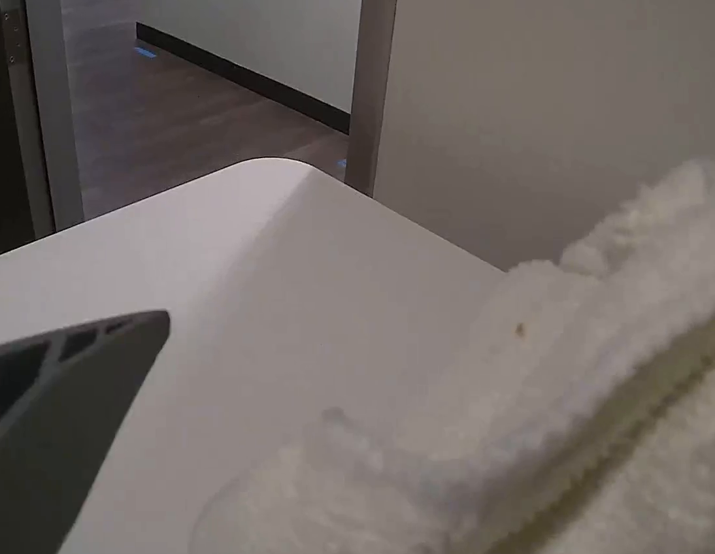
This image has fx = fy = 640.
the point at (x=148, y=138) distance from lens: 2657 millimetres
range to the point at (x=266, y=396): 342 millimetres
farther object (the point at (x=91, y=308) | the point at (x=114, y=181)): the point at (x=114, y=181)
